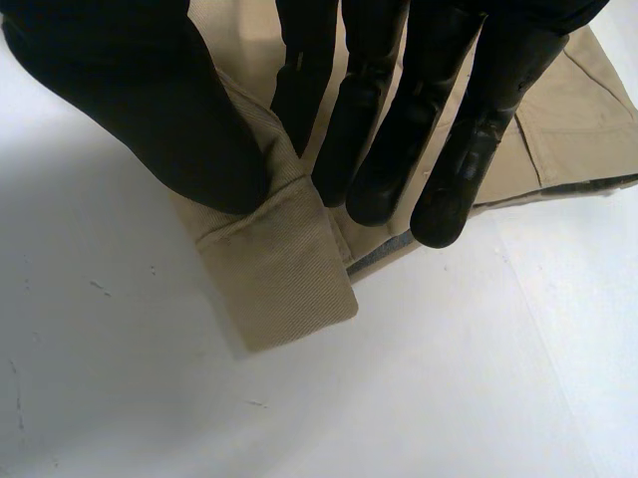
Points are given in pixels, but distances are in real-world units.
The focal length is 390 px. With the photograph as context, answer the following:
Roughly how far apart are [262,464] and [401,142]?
11.4 cm

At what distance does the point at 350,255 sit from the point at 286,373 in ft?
0.185

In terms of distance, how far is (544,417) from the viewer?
201 millimetres

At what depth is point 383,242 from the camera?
17.9 cm

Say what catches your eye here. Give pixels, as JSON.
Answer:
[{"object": "shorts", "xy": [290, 289]}]

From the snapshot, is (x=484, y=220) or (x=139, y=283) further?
(x=484, y=220)

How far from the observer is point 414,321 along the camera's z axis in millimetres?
176

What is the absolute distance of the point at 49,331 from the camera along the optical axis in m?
0.112

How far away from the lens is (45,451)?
0.346 feet

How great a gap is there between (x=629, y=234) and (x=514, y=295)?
169 millimetres

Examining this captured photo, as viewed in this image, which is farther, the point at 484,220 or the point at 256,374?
the point at 484,220

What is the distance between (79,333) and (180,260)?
3.7cm

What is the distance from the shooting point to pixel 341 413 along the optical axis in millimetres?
148

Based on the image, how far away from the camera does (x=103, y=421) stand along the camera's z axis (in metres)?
0.113

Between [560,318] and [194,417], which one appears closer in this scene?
[194,417]

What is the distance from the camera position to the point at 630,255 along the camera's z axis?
0.295 m

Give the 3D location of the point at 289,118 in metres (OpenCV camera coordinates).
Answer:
(-0.010, -0.044, 0.148)

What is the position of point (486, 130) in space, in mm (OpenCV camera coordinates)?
(50, -30, 113)
